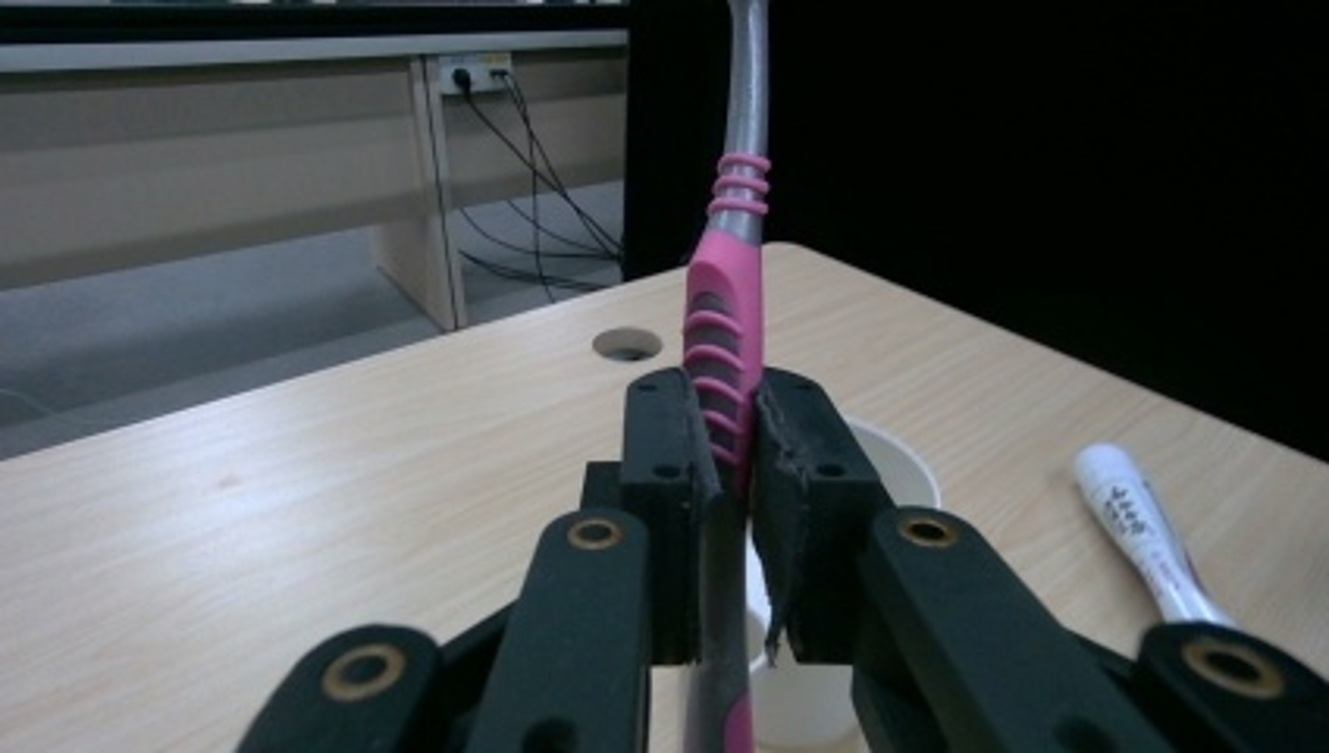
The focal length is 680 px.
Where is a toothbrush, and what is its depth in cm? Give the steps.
Position in the image: (722, 318)
Edges: (689, 375), (761, 377)
Size in pixels = sqrt((761 - 689)^2 + (377 - 375)^2) = 72 px
True size ≈ 1.0 cm
Distance = focal length * true size / size in pixels = 680 * 1.0 / 72 = 9.4 cm
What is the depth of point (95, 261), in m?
1.156
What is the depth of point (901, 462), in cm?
22.6
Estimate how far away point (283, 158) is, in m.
1.244
